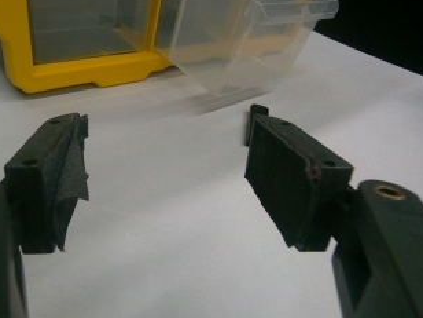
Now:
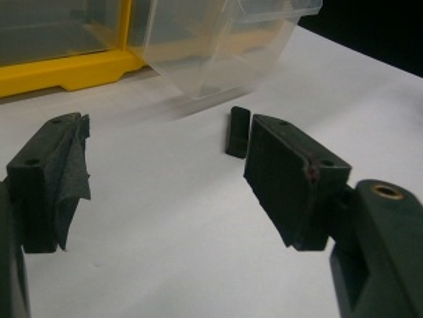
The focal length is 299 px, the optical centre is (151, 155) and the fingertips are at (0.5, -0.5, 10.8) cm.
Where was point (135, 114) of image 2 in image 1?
[161, 110]
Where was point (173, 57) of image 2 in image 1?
[197, 58]
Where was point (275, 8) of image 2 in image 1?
[294, 12]
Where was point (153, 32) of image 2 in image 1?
[179, 34]
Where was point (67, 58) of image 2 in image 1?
[100, 58]
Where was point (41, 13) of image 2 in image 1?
[79, 16]
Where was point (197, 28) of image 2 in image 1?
[218, 32]
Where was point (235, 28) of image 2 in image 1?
[255, 31]
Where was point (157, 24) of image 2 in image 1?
[183, 27]
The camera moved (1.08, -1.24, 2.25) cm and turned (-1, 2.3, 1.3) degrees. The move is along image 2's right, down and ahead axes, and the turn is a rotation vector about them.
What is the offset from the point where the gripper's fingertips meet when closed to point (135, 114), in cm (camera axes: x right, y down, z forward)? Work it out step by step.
In image 1: (161, 110)
Lens distortion: small
Without the rotation = (161, 110) rotated by (1, -2.3, -1.3) degrees = (148, 105)
Shift in x = 148 - 135 = 13 px
Pixels from centre = 148 - 151 = -3 px
Depth = (focal length * move right - pixels from centre * move ahead) / shift = (299 * 1.08 - (-3) * 2.25) / 13 = (322.92 - (-6.75)) / 13 = 329.67 / 13 = 25.4 cm
Right of the camera = (x - centre x) * depth / focal length = (135 - 151) * 25.4 / 299 = -1.4 cm
Down from the camera = (y - centre y) * depth / focal length = (114 - 155) * 25.4 / 299 = -3.5 cm
From the fingertips = (right, down, depth) - fingertips = (-1.4, -3.5, 25.4) - (0.5, -0.5, 10.8) = (-1.9, -3.0, 14.6) cm
Would the fingertips close on that exact spot? no
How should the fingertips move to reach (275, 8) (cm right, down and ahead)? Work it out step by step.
In image 1: (294, 12)
Lens distortion: small
Without the rotation = (294, 12) rotated by (1, -2.3, -1.3) degrees = (277, 5)
Shift in y = 5 - 8 = -3 px, too small to triangulate
Estimated depth ~ 20.4 cm
Right of the camera = (x - centre x) * depth / focal length = (275 - 151) * 20.4 / 299 = 8.5 cm
Down from the camera = (y - centre y) * depth / focal length = (8 - 155) * 20.4 / 299 = -10.0 cm
From the fingertips = (right, down, depth) - fingertips = (8.5, -10.0, 20.4) - (0.5, -0.5, 10.8) = (8.0, -9.5, 9.6) cm
Would the fingertips close on that exact spot? no
